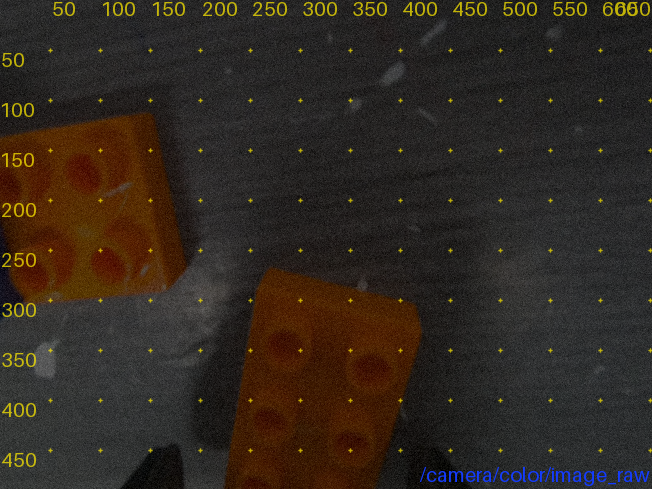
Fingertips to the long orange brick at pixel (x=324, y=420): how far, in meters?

Approximately 0.018 m.

